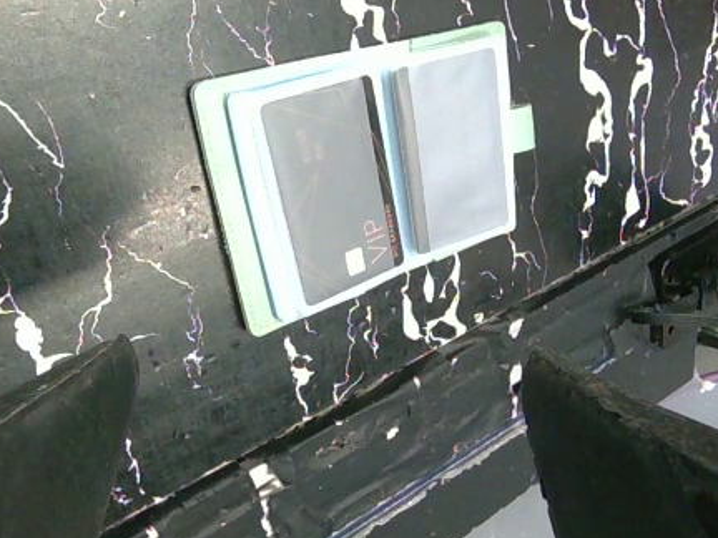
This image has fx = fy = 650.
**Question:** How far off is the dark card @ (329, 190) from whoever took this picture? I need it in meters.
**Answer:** ~0.269 meters

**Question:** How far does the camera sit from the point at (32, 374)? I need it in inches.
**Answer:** ~9.0 inches

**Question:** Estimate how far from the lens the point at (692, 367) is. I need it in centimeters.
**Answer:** ~49.6 centimeters

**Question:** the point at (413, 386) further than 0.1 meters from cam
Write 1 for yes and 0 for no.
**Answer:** 1

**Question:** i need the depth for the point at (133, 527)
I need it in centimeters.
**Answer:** ~26.7 centimeters

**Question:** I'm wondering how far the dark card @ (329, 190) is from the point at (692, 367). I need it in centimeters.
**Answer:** ~36.3 centimeters

